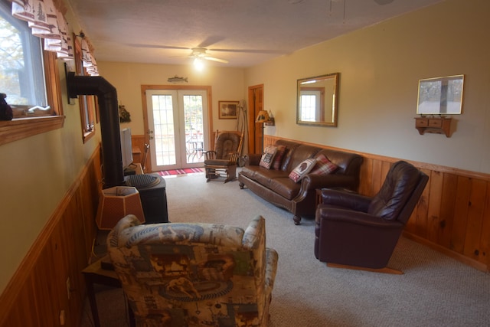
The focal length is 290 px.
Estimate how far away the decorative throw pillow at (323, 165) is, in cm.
409.0
